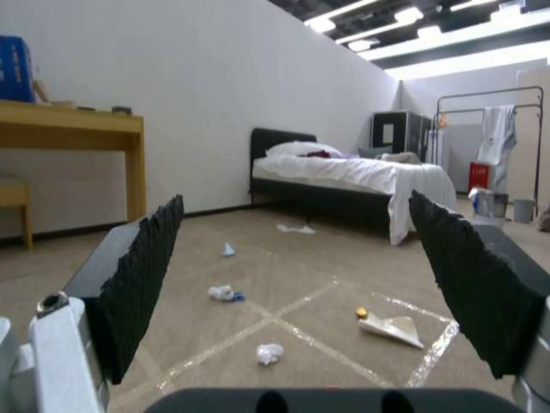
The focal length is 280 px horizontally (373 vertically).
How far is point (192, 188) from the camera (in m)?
3.165
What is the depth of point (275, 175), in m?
3.451
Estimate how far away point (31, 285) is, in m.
1.540
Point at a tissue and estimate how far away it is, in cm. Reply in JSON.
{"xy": [270, 353], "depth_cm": 102.9}
